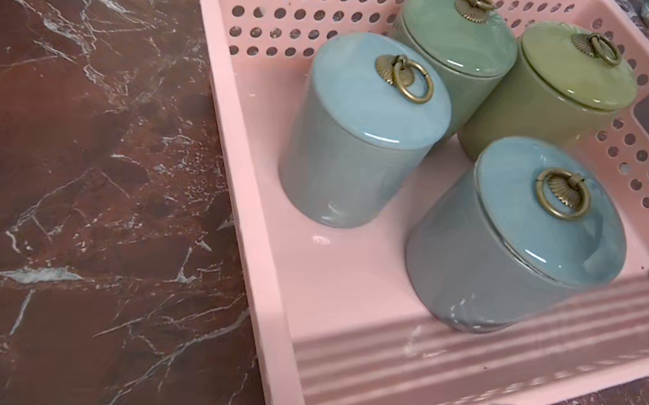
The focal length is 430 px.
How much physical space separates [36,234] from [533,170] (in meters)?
0.263

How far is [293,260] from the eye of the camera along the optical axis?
0.265 m

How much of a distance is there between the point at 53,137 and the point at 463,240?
0.248m

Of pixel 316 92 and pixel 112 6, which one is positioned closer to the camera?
pixel 316 92

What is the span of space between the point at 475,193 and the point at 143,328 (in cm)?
18.1

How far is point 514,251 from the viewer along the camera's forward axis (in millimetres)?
209

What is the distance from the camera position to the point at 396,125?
8.58 inches

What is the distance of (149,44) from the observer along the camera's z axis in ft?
1.032

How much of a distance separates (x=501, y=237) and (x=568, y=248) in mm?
28

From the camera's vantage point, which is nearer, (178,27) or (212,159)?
(212,159)

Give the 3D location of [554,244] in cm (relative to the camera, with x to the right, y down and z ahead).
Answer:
(10.1, 1.7, 20.8)

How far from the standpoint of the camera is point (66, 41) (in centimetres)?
29.1

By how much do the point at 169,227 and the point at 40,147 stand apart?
94 mm

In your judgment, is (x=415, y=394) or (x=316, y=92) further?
(x=415, y=394)

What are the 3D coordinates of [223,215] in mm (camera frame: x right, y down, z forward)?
(-65, 7, 267)

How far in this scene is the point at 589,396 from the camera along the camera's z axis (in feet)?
0.945

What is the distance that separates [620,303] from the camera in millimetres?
331

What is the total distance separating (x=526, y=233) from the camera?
0.209m

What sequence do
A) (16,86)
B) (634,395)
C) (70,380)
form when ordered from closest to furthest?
(70,380) → (16,86) → (634,395)

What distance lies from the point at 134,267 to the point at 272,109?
14.4 centimetres

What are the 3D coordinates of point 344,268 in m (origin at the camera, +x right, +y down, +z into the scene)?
(0.011, 0.038, 0.275)

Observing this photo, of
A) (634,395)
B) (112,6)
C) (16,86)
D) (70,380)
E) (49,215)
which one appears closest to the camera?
(70,380)

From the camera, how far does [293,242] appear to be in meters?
0.271
